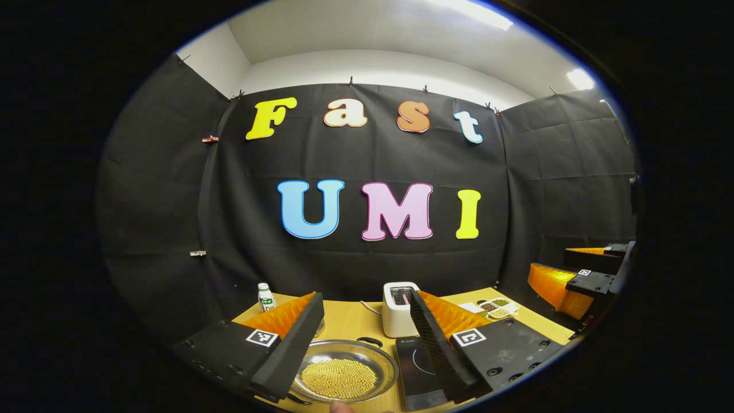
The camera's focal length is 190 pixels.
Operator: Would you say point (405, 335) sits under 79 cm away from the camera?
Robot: yes
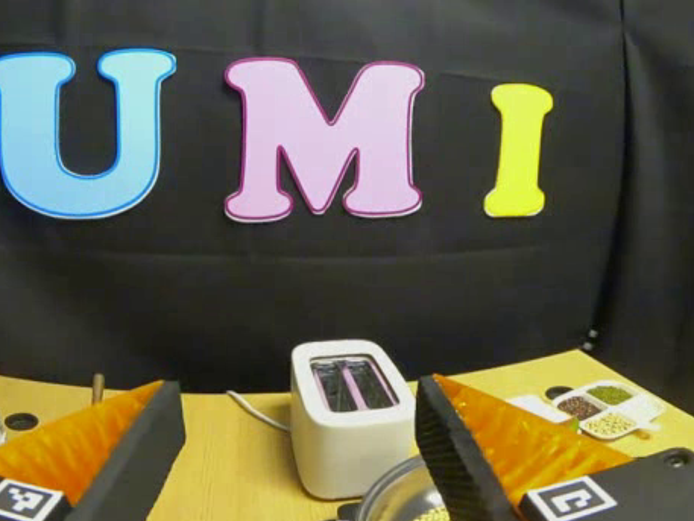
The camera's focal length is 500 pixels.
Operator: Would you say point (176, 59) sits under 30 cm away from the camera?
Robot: no
